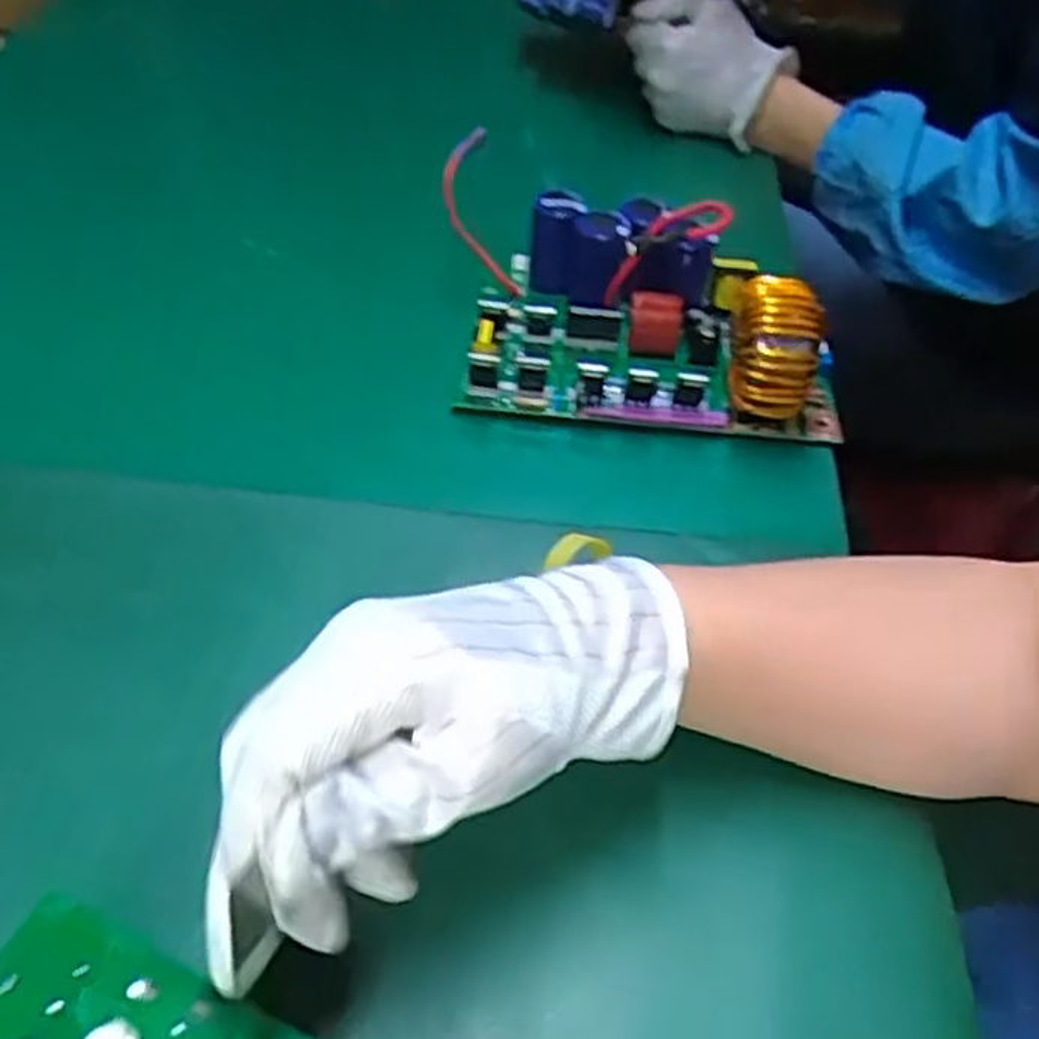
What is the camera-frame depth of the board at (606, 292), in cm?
50.4
